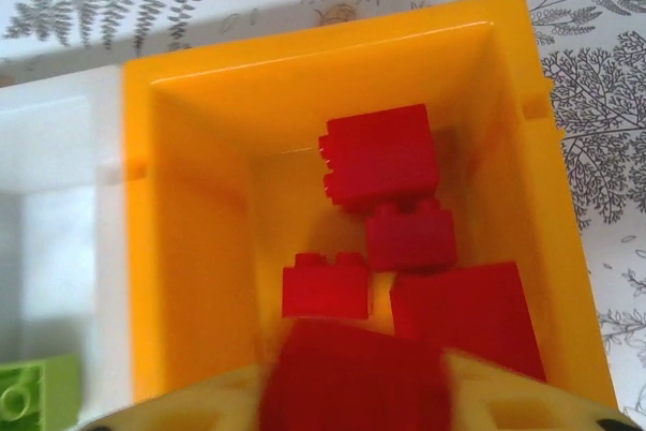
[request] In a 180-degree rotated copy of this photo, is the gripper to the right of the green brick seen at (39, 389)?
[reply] No.
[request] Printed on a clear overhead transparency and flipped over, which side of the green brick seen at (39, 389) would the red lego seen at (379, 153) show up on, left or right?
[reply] Left.
